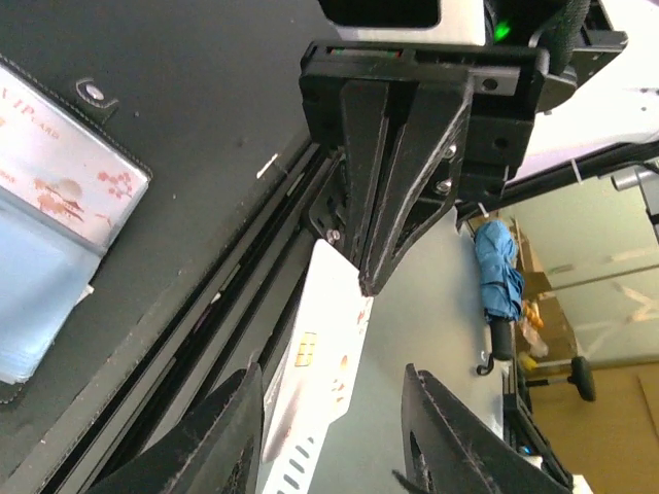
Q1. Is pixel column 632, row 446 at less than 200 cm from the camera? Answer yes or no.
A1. No.

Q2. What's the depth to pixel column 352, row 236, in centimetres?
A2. ~14.4 cm.

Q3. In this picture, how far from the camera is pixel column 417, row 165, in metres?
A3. ~0.143 m.

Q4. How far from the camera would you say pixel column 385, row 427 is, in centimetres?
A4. ~38.4 cm.

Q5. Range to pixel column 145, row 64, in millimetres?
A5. ~286 mm.

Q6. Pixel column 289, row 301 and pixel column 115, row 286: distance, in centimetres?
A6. ~13.9 cm.

